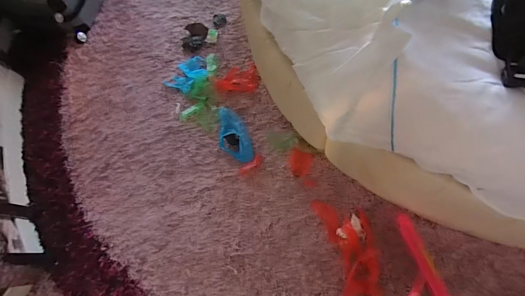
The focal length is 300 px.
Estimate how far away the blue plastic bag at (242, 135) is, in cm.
126.6
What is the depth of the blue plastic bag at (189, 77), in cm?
140.5
